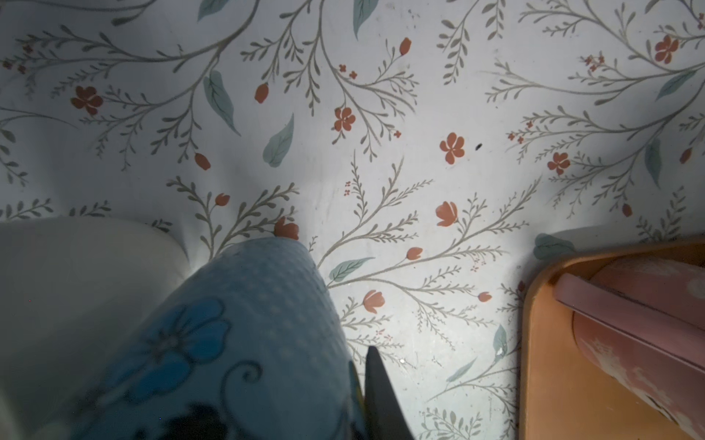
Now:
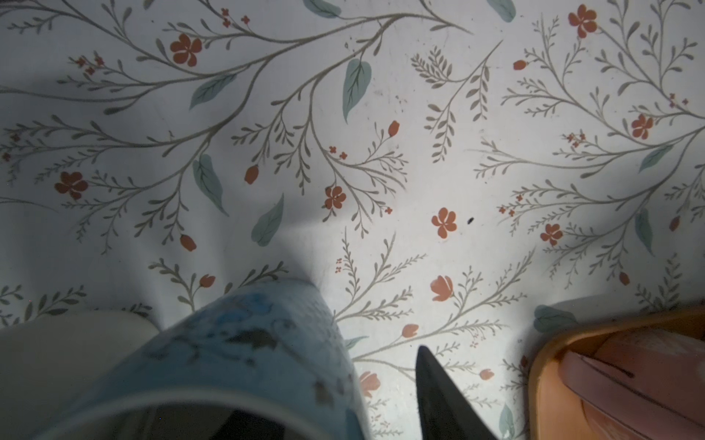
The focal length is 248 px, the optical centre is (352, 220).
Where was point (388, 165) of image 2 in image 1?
[398, 86]
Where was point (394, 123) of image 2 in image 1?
[406, 41]
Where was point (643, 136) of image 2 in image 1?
[666, 61]
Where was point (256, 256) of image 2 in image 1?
[268, 177]
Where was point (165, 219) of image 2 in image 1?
[179, 137]
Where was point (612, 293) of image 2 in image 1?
[613, 224]
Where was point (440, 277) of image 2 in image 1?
[445, 203]
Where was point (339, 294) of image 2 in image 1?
[347, 216]
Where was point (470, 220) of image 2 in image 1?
[479, 146]
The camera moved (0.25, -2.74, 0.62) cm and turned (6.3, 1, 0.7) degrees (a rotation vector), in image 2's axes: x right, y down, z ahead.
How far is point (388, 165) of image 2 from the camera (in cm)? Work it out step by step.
In image 1: (398, 86)
Lens distortion: small, but non-square pixels can throw off triangulation
Depth: about 15.0 cm
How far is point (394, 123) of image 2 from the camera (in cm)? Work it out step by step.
In image 1: (406, 41)
Lens distortion: small, but non-square pixels can throw off triangulation
Depth: about 14.9 cm
